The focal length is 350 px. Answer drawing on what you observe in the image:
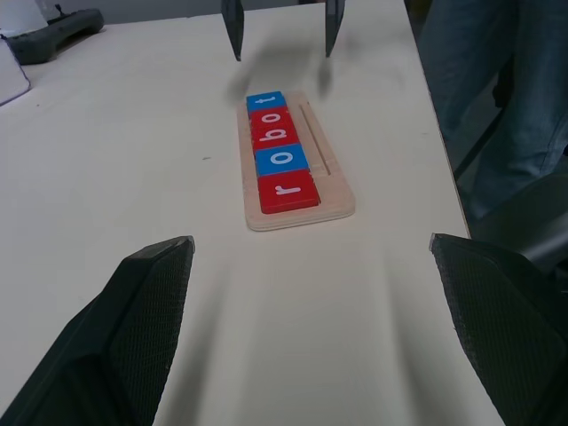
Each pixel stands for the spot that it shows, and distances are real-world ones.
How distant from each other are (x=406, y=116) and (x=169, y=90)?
23.1cm

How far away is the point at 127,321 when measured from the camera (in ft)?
0.208

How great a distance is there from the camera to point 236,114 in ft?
0.978

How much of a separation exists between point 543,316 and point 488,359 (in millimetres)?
20

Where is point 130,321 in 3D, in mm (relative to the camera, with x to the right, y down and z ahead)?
(-29, 20, 65)

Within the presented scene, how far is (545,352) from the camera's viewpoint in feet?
0.197

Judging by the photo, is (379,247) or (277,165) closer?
(379,247)

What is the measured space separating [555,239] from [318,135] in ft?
0.751

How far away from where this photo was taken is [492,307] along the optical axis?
0.075 metres

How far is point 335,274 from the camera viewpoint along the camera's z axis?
0.170 metres

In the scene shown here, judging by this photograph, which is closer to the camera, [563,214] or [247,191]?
[247,191]

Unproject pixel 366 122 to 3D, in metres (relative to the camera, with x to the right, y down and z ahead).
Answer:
(0.064, -0.072, 0.269)

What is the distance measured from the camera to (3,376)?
0.145 m

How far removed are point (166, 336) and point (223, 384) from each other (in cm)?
6.8

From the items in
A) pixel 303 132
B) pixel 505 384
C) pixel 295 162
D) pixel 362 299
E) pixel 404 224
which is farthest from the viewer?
pixel 303 132

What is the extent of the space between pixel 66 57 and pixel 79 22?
0.237 feet

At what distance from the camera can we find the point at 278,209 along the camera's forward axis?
200 mm

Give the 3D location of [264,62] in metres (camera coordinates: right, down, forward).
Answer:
(-0.021, -0.168, 0.383)

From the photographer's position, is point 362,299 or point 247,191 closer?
point 362,299

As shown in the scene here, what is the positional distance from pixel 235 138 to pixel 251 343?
0.546ft

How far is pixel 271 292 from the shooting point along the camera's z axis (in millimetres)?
166

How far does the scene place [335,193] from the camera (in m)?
0.209

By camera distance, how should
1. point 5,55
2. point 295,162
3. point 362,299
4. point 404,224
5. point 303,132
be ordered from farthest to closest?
point 5,55 > point 303,132 > point 295,162 > point 404,224 > point 362,299
